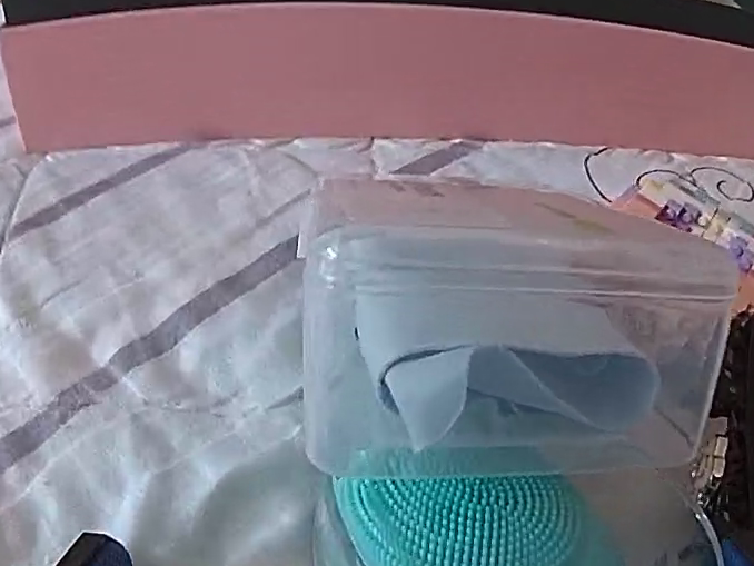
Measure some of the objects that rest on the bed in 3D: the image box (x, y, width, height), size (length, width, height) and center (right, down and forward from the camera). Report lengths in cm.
1. clear plastic container: [300, 178, 440, 300], [6.1, 3.3, 6.1], [1.9, 1.7, 10.7] cm

